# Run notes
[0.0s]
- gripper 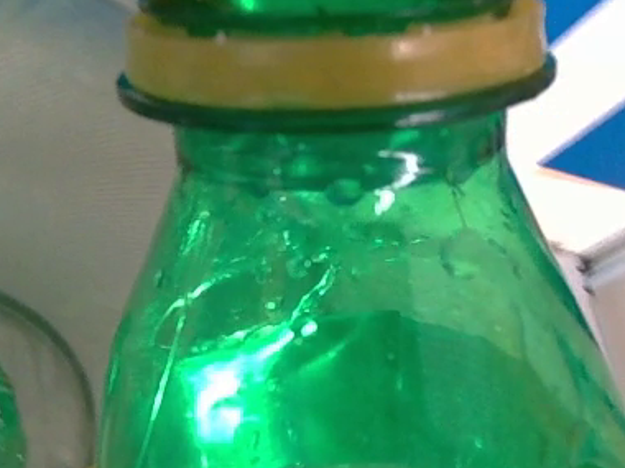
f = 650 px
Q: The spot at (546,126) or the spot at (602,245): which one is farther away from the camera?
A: The more distant is the spot at (602,245).
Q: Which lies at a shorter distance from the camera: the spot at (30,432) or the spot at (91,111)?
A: The spot at (91,111) is in front.
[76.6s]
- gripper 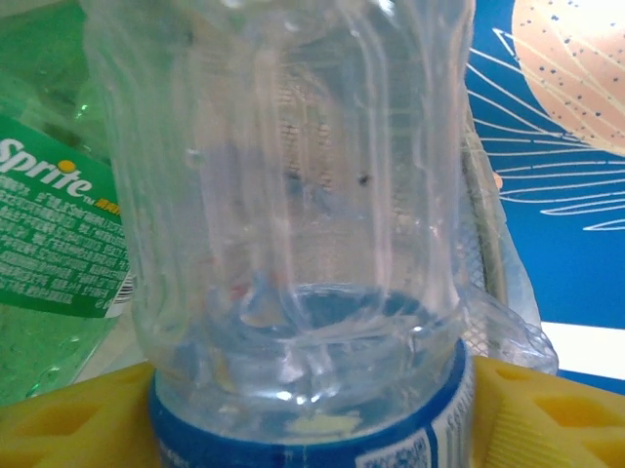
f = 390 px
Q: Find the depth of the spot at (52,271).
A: Around 7.4cm.
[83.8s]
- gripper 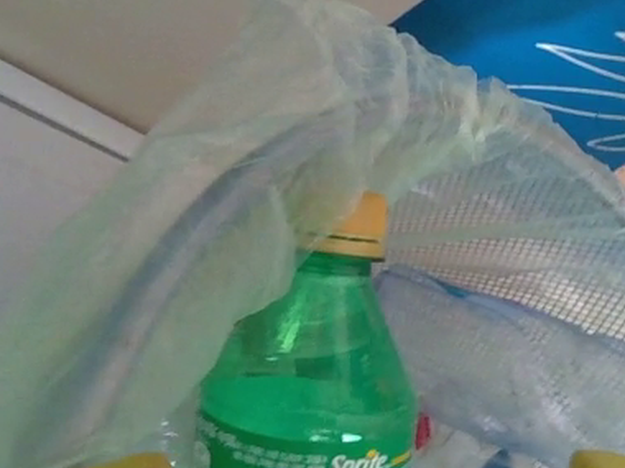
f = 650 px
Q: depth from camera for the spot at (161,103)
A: I'd estimate 42.7cm.
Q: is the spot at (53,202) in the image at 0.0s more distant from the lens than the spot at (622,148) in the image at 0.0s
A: nope
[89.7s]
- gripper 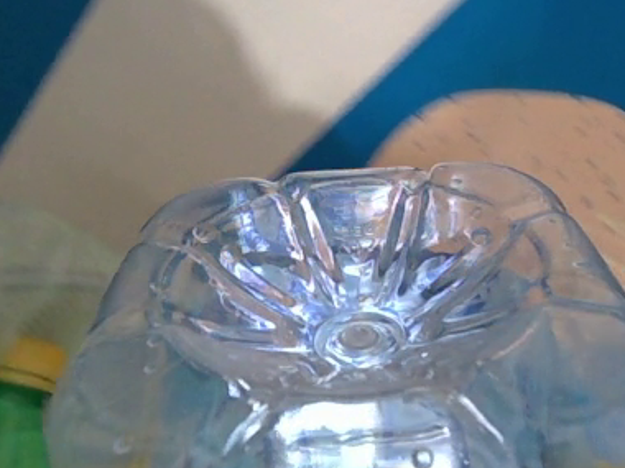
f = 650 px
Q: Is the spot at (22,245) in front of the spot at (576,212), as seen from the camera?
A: yep
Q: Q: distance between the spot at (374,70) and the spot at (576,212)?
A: approx 13.0cm
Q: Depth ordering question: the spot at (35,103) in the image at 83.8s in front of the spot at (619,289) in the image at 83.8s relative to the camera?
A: nope
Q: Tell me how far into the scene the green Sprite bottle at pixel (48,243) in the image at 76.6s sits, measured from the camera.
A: About 7.3cm.
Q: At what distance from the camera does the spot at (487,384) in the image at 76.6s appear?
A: 7.9cm.
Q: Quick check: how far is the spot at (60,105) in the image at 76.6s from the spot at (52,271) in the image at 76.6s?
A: Around 3.3cm.
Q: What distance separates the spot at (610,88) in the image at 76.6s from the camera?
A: The spot at (610,88) in the image at 76.6s sits about 21.3cm away.
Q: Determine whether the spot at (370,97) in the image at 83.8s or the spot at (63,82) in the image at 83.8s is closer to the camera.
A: The spot at (370,97) in the image at 83.8s is in front.
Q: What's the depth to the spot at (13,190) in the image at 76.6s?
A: Approximately 6.8cm.
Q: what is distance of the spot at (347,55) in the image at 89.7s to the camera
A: It's roughly 30.8cm from the lens.
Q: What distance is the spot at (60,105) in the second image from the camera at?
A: It's roughly 7.6cm from the lens.
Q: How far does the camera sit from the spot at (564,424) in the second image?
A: Approximately 6.6cm.
